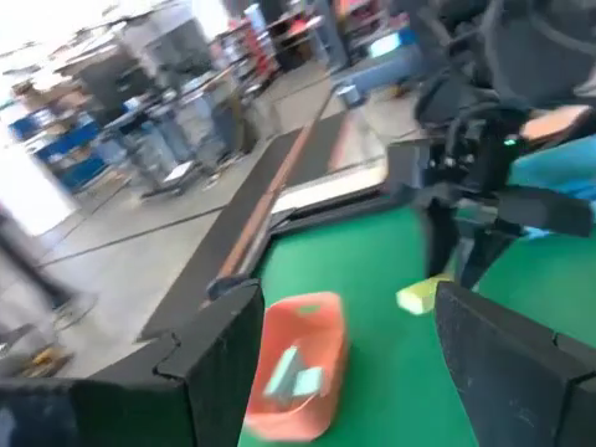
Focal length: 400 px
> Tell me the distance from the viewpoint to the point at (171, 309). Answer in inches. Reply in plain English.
In this image, the depth of the point at (171, 309) is roughly 105 in.
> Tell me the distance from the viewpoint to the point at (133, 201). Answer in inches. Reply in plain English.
In this image, the depth of the point at (133, 201) is roughly 208 in.
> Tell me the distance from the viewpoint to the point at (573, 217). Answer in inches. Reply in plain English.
In this image, the depth of the point at (573, 217) is roughly 10 in.
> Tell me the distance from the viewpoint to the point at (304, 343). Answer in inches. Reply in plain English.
In this image, the depth of the point at (304, 343) is roughly 20 in.
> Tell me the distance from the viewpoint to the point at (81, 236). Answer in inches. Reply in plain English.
In this image, the depth of the point at (81, 236) is roughly 199 in.
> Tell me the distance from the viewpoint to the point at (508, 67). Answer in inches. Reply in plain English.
In this image, the depth of the point at (508, 67) is roughly 9 in.
